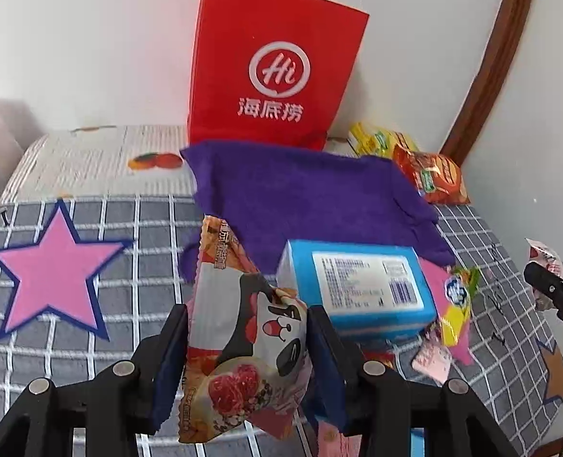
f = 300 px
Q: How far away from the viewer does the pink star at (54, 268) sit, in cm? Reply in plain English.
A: From the lens, the pink star at (54, 268) is about 23.8 cm away.
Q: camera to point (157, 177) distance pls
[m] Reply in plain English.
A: From where the picture was taken, point (157, 177) is about 0.376 m away.
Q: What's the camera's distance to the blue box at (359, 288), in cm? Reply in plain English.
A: The estimated depth of the blue box at (359, 288) from the camera is 25.7 cm.
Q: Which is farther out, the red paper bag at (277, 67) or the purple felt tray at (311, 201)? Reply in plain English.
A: From the camera's viewpoint, the farther of the red paper bag at (277, 67) and the purple felt tray at (311, 201) is the purple felt tray.
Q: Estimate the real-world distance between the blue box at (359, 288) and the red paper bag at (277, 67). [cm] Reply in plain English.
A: The Euclidean distance from the blue box at (359, 288) to the red paper bag at (277, 67) measures 29.2 cm.
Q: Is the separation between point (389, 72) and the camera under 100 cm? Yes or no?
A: Yes
